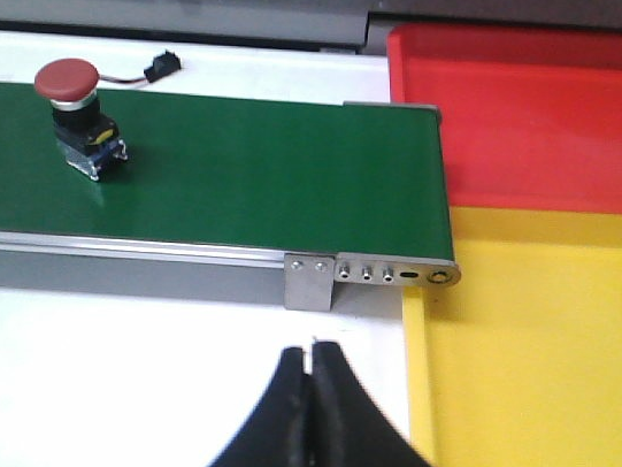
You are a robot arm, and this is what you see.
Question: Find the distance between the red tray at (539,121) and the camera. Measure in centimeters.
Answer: 55 centimeters.

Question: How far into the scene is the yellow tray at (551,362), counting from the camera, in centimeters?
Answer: 39 centimeters.

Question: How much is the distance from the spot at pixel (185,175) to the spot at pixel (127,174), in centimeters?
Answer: 4 centimeters.

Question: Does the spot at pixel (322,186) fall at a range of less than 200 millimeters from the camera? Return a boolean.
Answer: False

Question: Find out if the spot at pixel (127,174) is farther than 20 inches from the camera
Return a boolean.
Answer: False

